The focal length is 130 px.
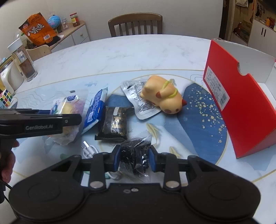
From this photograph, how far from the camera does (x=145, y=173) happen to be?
12.4cm

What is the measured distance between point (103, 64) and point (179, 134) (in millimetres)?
293

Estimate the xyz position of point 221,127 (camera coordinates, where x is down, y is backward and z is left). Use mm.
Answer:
(18, -195, -156)

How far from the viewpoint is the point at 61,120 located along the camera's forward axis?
0.458 ft

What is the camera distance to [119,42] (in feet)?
1.454

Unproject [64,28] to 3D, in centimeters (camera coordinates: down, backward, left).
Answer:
(-84.7, -85.2, 66.4)

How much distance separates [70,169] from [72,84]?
1.000 feet

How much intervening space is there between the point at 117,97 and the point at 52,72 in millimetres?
334

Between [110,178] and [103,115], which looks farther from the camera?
[103,115]

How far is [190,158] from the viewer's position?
84 mm

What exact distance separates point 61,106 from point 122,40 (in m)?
0.415

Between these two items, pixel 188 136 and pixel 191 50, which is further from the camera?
pixel 191 50

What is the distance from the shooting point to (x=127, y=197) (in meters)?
0.049

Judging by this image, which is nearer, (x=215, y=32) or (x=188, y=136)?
(x=188, y=136)

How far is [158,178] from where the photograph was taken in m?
0.151

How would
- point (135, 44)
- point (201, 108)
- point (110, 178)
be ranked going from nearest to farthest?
point (110, 178) → point (201, 108) → point (135, 44)

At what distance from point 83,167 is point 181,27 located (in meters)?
1.258

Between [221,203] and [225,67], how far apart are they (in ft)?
0.721

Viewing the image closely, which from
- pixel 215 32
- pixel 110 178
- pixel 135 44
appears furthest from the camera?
pixel 215 32

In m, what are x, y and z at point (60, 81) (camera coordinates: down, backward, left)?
(-0.112, -0.336, 0.228)

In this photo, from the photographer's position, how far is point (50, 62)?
0.452m

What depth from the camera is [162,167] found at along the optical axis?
3.66 inches

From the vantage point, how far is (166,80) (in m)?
0.196
